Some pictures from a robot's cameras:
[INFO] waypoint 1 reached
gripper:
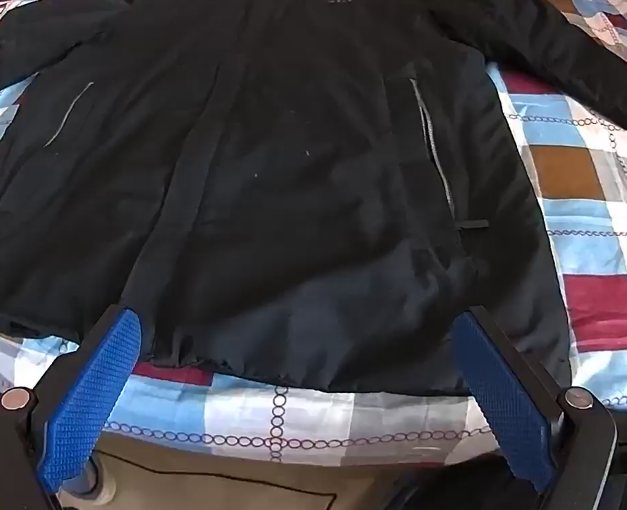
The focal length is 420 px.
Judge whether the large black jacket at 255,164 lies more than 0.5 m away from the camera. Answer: no
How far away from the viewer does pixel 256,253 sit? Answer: 0.246 m
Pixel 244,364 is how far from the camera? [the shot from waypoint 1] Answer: 0.207 m
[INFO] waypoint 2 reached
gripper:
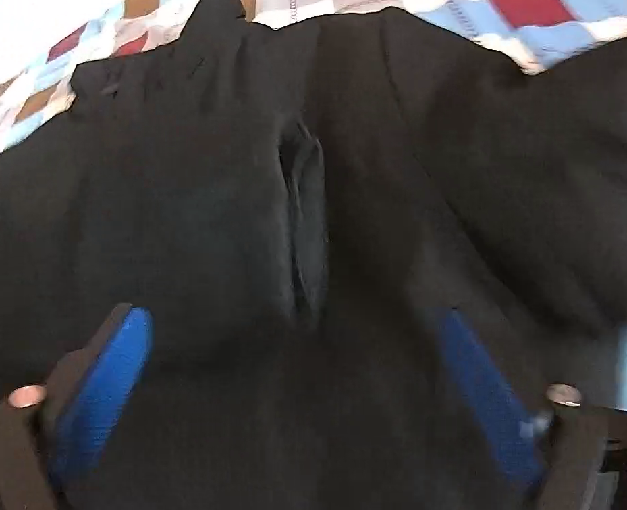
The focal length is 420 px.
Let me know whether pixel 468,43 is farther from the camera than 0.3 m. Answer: no
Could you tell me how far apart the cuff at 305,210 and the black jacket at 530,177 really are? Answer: 0.100 m
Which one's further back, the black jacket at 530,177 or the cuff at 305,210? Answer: the cuff
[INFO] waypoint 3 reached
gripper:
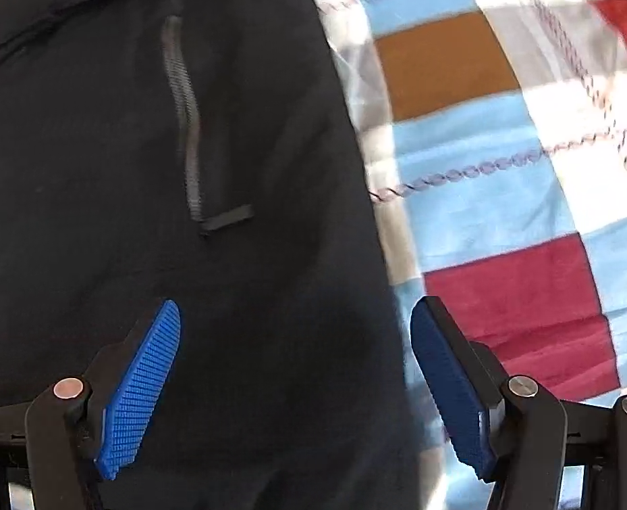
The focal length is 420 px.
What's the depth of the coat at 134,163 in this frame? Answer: 0.198 m
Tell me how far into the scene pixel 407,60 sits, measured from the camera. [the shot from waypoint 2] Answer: 0.208 m
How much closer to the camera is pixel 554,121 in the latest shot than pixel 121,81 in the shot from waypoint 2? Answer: 0.124 m
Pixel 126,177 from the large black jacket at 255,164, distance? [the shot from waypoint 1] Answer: 0.098 m
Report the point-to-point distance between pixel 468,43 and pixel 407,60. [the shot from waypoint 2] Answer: 0.049 m
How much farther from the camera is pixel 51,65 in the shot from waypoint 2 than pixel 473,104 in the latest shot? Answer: 0.304 m
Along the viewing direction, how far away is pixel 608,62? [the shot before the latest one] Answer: 0.141 m
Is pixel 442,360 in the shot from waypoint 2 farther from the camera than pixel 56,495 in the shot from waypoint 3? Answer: yes
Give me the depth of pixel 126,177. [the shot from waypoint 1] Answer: 0.282 m
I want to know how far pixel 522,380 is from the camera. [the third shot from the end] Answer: 0.081 m
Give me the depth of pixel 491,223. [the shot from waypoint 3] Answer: 0.160 m
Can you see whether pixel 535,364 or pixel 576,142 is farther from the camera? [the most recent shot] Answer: pixel 576,142
